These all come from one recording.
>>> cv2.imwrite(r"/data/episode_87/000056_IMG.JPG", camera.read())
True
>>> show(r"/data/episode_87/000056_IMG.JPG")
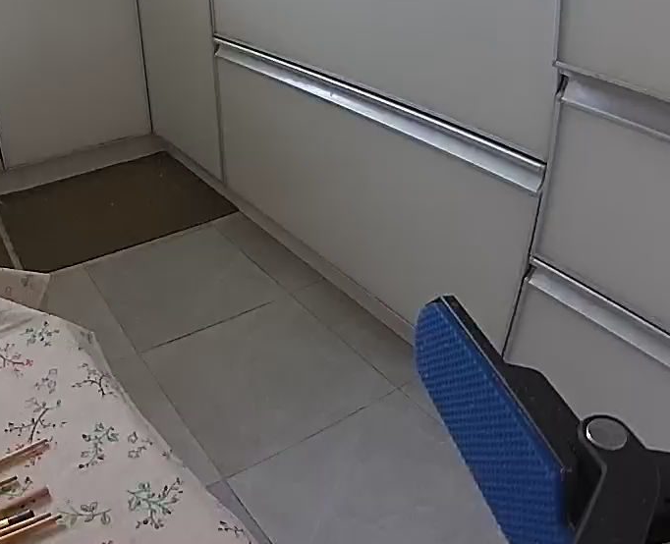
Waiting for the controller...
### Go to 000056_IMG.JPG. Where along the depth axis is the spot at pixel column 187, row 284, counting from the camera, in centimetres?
It's roughly 113.5 cm from the lens.

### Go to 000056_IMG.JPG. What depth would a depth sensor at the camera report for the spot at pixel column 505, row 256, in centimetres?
Roughly 71.6 cm from the viewpoint.

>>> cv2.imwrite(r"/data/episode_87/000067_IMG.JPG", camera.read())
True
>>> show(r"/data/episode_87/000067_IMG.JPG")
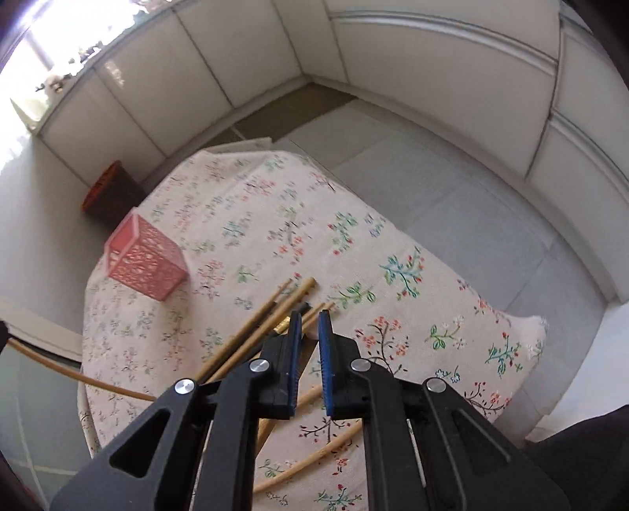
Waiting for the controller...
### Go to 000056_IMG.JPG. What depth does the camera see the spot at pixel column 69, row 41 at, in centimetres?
125.2 cm.

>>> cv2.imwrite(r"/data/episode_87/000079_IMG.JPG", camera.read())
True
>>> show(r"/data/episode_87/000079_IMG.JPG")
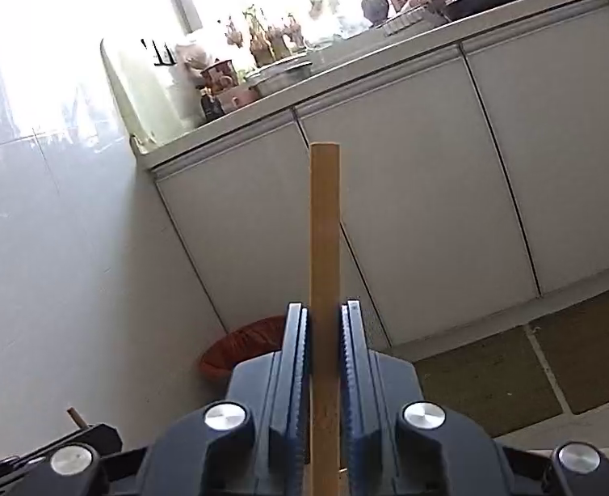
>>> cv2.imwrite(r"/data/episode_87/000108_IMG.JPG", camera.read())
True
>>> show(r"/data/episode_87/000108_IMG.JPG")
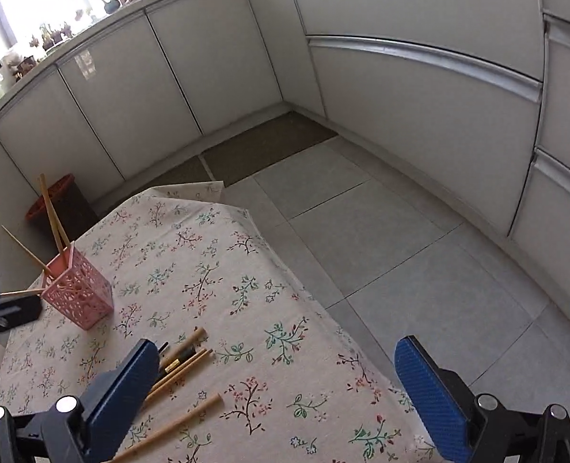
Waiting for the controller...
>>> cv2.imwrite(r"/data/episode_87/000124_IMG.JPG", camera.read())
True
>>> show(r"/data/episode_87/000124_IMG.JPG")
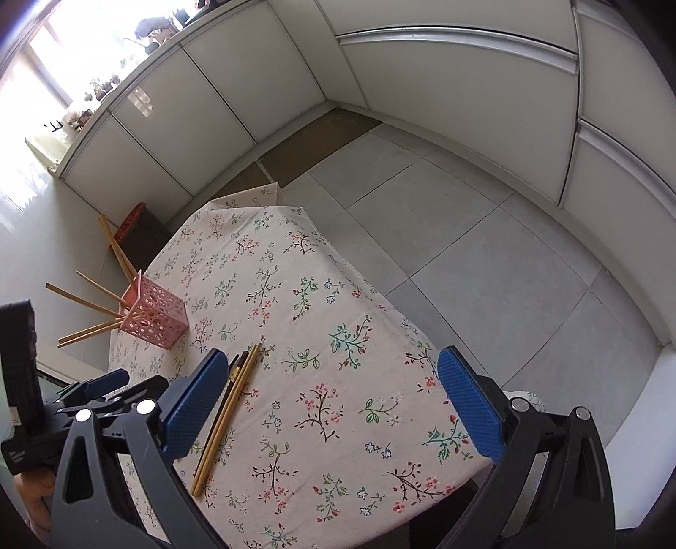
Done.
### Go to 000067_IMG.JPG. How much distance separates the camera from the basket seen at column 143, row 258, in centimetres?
Depth: 25.0 cm.

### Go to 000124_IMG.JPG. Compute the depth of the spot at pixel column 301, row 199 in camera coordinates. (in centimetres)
About 84.8 cm from the camera.

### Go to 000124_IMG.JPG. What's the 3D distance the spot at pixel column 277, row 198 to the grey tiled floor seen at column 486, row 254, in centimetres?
Just about 50.1 cm.

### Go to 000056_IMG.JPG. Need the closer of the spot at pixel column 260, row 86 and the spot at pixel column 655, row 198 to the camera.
Going with the spot at pixel column 655, row 198.

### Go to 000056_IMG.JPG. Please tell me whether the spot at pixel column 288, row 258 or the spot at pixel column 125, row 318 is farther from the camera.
Farther: the spot at pixel column 288, row 258

